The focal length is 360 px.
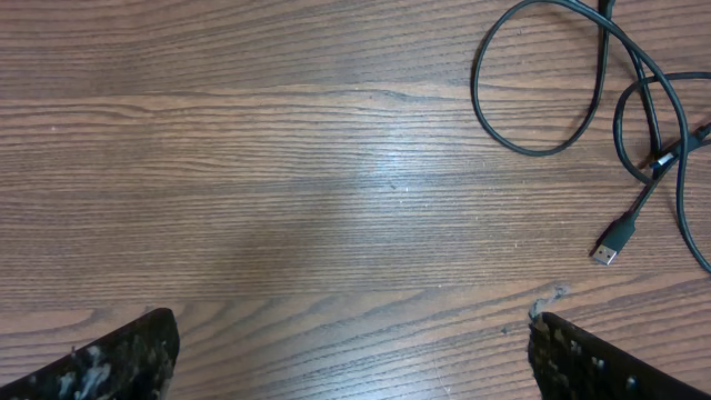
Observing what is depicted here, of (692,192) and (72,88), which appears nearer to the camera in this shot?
(72,88)

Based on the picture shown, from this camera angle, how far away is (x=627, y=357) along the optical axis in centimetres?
6.9

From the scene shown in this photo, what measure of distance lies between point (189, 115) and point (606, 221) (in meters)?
0.342

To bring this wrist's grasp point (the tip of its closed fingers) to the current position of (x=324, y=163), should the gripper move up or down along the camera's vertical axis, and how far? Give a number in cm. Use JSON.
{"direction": "up", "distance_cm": 6.2}

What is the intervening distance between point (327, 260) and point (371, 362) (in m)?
0.088

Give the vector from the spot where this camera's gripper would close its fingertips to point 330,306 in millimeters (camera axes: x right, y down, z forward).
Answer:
(-19, 48, 186)

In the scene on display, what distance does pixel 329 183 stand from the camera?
28.1 cm

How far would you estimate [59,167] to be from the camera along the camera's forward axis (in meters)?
0.273

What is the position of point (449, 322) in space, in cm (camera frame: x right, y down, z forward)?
(7.3, 9.6, 28.5)

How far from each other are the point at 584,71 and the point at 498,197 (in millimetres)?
125

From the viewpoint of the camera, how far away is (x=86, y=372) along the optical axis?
0.063 meters

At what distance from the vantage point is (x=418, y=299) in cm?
28.4

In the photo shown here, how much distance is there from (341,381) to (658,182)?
0.300 meters

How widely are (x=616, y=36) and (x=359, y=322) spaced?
297 mm

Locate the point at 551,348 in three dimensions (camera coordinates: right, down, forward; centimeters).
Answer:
(4.7, 3.6, 8.6)

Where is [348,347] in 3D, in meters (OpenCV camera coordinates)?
(-0.007, 0.114, 0.282)

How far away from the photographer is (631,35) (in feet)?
0.955

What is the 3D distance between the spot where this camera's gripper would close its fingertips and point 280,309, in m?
0.200

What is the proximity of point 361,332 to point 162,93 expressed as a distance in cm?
24.1

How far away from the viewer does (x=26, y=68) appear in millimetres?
272

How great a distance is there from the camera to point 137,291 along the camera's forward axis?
0.275 meters

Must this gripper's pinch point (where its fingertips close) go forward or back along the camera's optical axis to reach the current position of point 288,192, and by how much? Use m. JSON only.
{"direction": "forward", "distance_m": 0.185}

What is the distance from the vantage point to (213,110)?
277 millimetres
